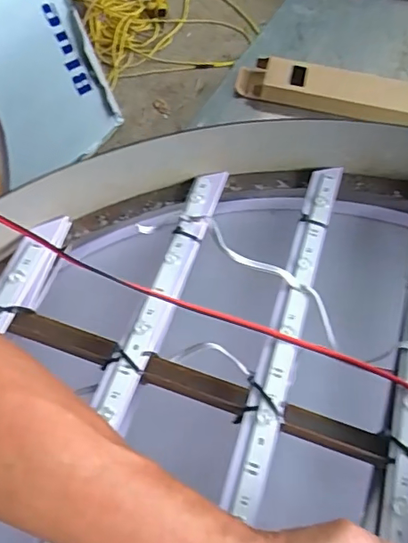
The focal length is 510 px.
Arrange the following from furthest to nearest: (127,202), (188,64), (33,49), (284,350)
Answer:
(188,64)
(33,49)
(127,202)
(284,350)

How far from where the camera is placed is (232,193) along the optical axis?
58.4 centimetres

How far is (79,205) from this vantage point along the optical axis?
48.9 cm

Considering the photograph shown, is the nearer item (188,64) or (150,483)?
(150,483)

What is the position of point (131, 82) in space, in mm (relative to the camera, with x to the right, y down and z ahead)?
(-263, -686, 1790)

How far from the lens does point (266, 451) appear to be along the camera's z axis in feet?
1.27

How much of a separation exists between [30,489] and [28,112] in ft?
4.87

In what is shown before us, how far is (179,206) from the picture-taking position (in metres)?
0.53

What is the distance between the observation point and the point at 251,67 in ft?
2.39

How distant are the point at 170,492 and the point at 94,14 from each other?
188.2cm

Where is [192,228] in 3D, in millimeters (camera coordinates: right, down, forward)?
(-11, -43, 496)

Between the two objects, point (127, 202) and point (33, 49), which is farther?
point (33, 49)

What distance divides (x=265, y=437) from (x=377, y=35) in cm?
68.0

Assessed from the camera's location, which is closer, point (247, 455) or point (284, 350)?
point (247, 455)

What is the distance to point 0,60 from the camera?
1.40 metres

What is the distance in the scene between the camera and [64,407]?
0.28m

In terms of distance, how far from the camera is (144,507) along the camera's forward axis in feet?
0.94

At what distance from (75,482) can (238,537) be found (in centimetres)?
10.8

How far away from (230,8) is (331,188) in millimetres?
1680

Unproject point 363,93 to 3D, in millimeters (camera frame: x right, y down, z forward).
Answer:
(219, -245, 681)

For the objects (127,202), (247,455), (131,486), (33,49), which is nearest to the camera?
(131,486)

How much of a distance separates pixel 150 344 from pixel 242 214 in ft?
0.80

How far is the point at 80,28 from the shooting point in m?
1.37
